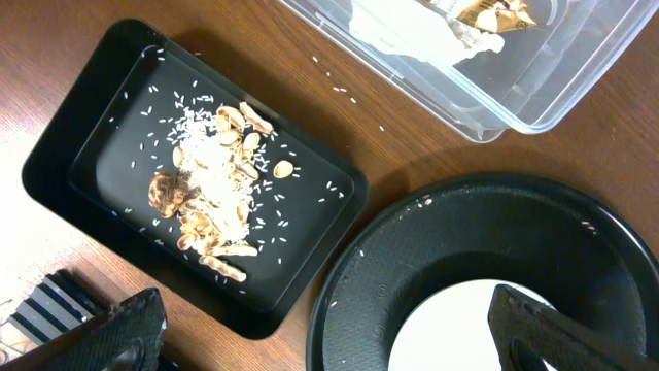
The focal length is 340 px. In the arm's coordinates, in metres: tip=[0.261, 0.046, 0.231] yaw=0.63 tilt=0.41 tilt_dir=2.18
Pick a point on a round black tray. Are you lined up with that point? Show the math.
Round black tray: at (507, 227)
Spot straight below the gripper: (327, 210)
Gap right in the picture ~ 0.181 m
Gap up in the picture ~ -0.017 m
Picture right, in the arm's axes = (cos(yaw), sin(yaw)) = (cos(0.63), sin(0.63)) = (0.808, 0.589)
Picture up, in the arm's axes = (-sin(yaw), cos(yaw)) = (-0.589, 0.808)
Move = gap right * picture right + gap up * picture up = 0.181 * (0.808, 0.589) + (-0.017) * (-0.589, 0.808) = (0.156, 0.093) m
Goal = tip + move = (0.261, 0.046) + (0.156, 0.093) = (0.417, 0.139) m
Distance to move = sqrt(0.156**2 + 0.093**2) = 0.182 m
Lined up (within 0.02 m)? 0.182 >= 0.02, so no
